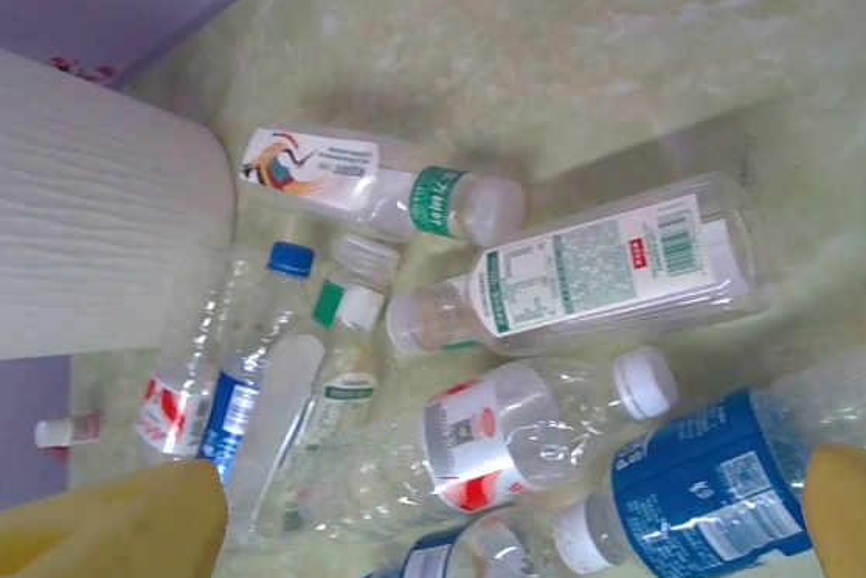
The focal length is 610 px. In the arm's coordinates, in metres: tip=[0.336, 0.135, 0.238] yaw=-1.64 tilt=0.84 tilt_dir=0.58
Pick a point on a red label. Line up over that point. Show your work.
Red label: pixel (640, 260)
Going straight down, the gripper lands at: (765, 408)
Gap right in the picture: about -0.039 m
Gap up in the picture: about 0.060 m
Picture right, in the arm's axes = (cos(yaw), sin(yaw)) = (cos(-1.64), sin(-1.64)) = (-0.069, -0.998)
Picture up, in the arm's axes = (-sin(yaw), cos(yaw)) = (0.998, -0.069)
Move = gap right * picture right + gap up * picture up = -0.039 * (-0.069, -0.998) + 0.060 * (0.998, -0.069) = (0.063, 0.035) m
New position = tip + move = (0.336, 0.135) + (0.063, 0.035) = (0.399, 0.170) m
Length of the move = sqrt(0.063^2 + 0.035^2) = 0.072 m
Lined up before the move (within 0.02 m)? 0.072 >= 0.02, so no
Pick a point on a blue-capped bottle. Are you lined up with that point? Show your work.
Blue-capped bottle: pixel (270, 306)
Going straight down, the gripper lands at: (765, 408)
Gap right in the picture: about -0.357 m
Gap up in the picture: about 0.070 m
Picture right, in the arm's axes = (cos(yaw), sin(yaw)) = (cos(-1.64), sin(-1.64)) = (-0.069, -0.998)
Picture up, in the arm's axes = (-sin(yaw), cos(yaw)) = (0.998, -0.069)
Move = gap right * picture right + gap up * picture up = -0.357 * (-0.069, -0.998) + 0.070 * (0.998, -0.069) = (0.094, 0.351) m
New position = tip + move = (0.336, 0.135) + (0.094, 0.351) = (0.430, 0.486) m
Length of the move = sqrt(0.094^2 + 0.351^2) = 0.363 m
Lined up (within 0.02 m)? 0.363 >= 0.02, so no
